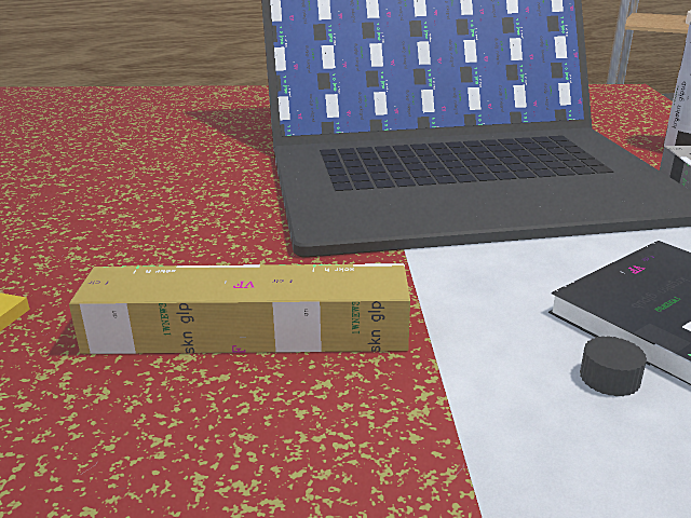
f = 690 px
Along the camera's viewing axis, the box located at (243, 309) is 40.0 cm out.
In this image, the depth of the cap located at (612, 366) is roughly 37.1 cm.
The estimated distance from the box located at (243, 309) to the cap located at (612, 366) is 20.7 cm.
